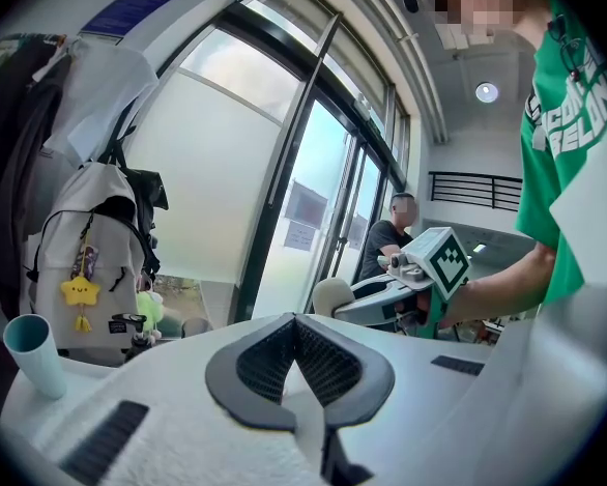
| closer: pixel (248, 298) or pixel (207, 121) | pixel (207, 121) |
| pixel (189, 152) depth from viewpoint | 27 in |
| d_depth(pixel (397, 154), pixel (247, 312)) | 58 in |
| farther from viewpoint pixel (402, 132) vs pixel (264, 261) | pixel (402, 132) |
